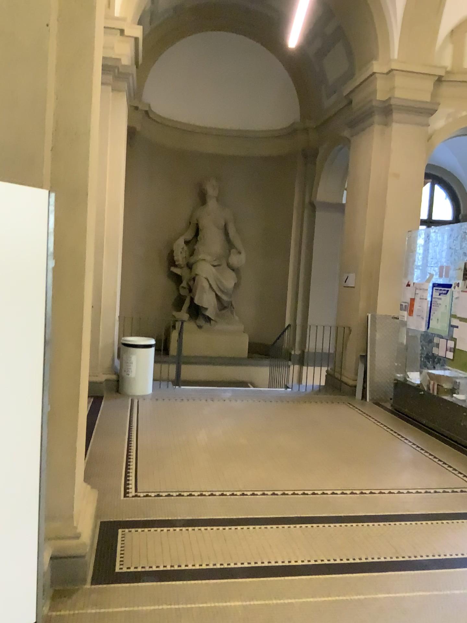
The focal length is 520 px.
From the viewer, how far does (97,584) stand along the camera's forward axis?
2.70m

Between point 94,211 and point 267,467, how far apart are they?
2.67 meters

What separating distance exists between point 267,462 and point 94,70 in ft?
11.1

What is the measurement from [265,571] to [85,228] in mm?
2125

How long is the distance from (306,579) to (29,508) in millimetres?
1600

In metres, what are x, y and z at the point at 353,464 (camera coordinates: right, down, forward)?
(1.07, 1.43, 4.63)

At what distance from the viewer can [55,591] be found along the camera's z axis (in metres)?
2.57

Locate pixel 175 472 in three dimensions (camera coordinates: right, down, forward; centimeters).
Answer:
(-47, 137, 425)

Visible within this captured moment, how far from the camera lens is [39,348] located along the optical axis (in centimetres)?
205

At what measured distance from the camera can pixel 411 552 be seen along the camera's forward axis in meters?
3.22

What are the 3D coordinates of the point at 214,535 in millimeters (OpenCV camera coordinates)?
(-117, 1457, 3281)

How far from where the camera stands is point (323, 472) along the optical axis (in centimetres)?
442

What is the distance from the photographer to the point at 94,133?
2.78 meters

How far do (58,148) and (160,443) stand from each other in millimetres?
3177

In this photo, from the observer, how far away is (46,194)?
81.3 inches

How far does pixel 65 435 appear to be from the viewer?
278 centimetres

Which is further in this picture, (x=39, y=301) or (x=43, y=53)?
(x=43, y=53)

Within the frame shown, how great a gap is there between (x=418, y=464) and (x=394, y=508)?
106cm

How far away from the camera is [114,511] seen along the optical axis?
352cm
